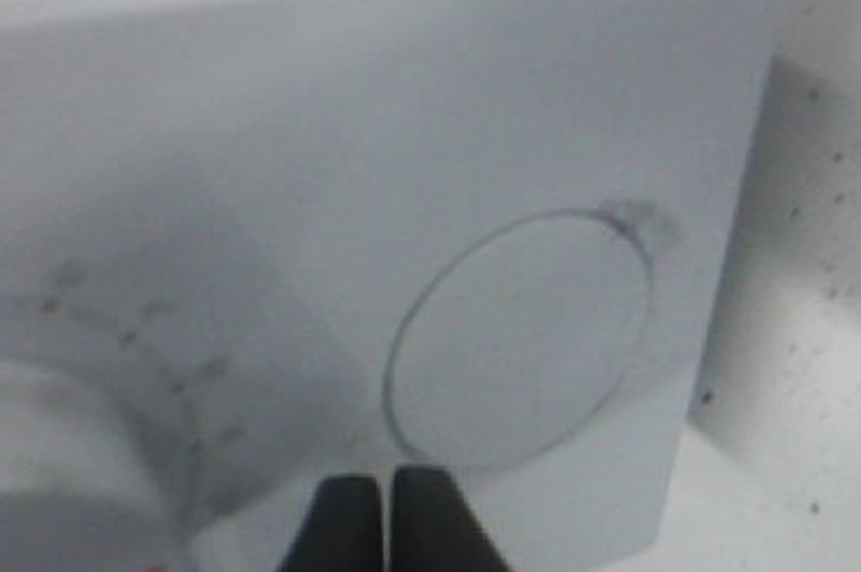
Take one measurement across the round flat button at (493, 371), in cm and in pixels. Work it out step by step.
True size ~ 3.2 cm
Opposite edges: (419, 456), (620, 227)
Apparent size = sqrt((620 - 419)**2 + (456 - 227)**2) = 305 px
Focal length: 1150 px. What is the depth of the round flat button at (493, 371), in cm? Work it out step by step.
Depth = focal length * true size / apparent size = 1150 * 3.2 / 305 = 12.1 cm
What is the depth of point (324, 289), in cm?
10.5
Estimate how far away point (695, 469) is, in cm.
17.2
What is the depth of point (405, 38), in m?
0.098
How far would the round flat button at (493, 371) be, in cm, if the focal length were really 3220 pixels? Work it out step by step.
Depth = focal length * true size / apparent size = 3220 * 3.2 / 305 = 33.8 cm
